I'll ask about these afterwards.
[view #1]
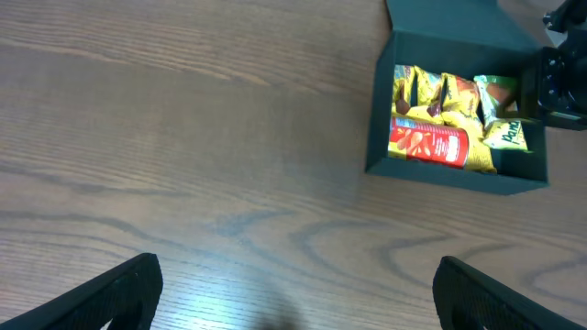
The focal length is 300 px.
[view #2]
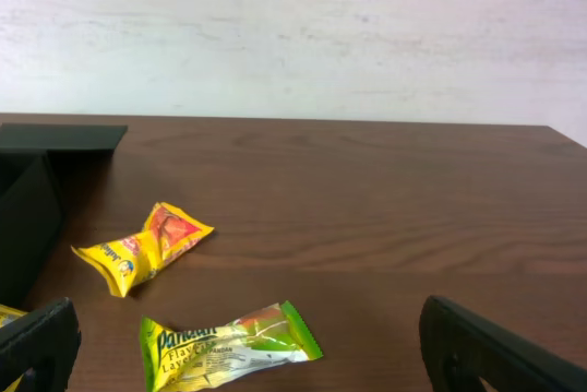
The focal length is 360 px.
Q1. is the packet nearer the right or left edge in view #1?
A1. right

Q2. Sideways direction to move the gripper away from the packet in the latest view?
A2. right

